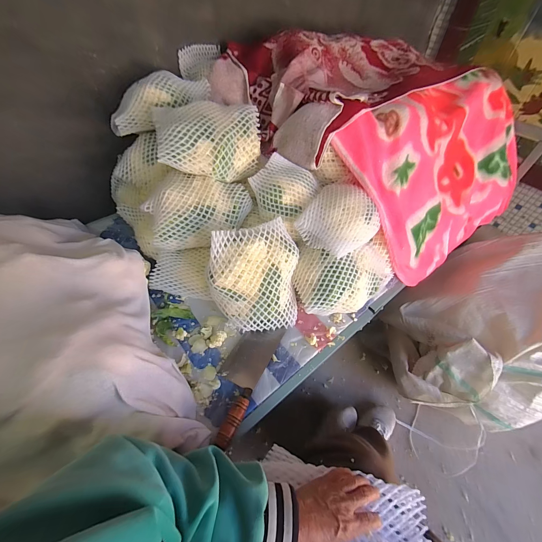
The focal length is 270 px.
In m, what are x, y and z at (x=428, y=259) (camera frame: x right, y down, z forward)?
(0.487, -0.035, 0.800)

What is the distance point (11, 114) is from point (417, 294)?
1336mm

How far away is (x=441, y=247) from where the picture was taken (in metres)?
0.809

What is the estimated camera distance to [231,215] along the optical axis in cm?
63.9

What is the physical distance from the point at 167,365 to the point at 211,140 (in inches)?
18.93

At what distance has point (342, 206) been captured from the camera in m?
0.610

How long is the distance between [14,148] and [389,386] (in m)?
1.377

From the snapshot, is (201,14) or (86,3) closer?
(86,3)

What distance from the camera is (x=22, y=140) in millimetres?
760

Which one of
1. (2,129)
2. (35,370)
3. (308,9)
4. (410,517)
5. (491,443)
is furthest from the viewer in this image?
(308,9)

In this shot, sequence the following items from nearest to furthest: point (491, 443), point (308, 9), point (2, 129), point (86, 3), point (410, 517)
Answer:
point (410, 517)
point (86, 3)
point (2, 129)
point (491, 443)
point (308, 9)

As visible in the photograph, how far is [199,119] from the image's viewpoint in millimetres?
602

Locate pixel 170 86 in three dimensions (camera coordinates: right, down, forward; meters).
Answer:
(-0.247, -0.455, 0.671)

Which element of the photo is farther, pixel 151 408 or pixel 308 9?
pixel 308 9

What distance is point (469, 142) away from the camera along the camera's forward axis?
83.5 centimetres

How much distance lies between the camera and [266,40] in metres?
0.772

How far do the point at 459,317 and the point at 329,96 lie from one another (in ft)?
2.424

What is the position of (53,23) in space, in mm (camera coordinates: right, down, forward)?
(-455, -519, 579)

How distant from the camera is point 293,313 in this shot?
63.2cm

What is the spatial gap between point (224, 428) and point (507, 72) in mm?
1876

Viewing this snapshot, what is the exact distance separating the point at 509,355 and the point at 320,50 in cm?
102.2

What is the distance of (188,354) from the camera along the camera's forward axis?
1.898 feet

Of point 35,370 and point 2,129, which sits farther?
point 2,129
